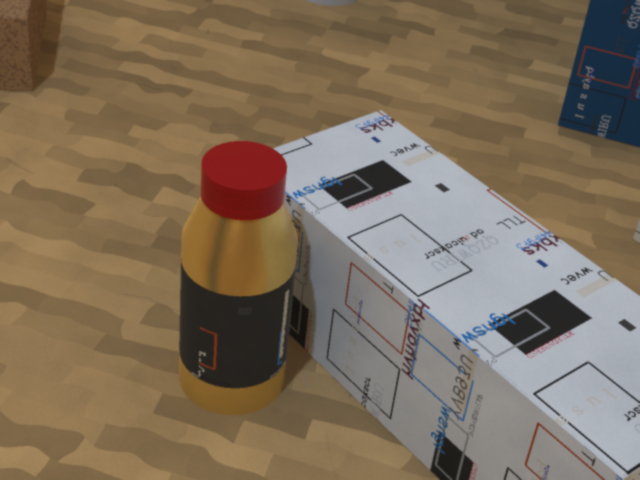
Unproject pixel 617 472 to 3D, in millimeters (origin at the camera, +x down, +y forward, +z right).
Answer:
(71, 349, 91)

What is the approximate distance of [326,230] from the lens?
1.421 feet

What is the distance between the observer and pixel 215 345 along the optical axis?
0.423 m

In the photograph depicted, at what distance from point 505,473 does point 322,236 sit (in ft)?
0.367

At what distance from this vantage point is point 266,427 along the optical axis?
44.2 cm

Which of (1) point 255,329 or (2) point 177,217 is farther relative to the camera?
(2) point 177,217

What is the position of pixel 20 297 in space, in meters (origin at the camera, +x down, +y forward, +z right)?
(0.025, 0.487, -0.128)

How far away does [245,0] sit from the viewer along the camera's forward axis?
0.721 metres

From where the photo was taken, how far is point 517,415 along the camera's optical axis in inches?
14.90

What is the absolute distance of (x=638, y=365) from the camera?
38.7cm

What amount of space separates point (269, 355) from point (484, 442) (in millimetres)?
88

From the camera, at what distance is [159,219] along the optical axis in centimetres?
53.8

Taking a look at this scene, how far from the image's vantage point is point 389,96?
2.117 ft

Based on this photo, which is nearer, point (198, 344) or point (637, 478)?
point (637, 478)

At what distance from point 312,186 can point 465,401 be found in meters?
0.108

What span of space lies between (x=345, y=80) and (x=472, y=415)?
0.988ft

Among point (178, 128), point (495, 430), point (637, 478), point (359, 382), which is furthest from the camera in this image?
point (178, 128)
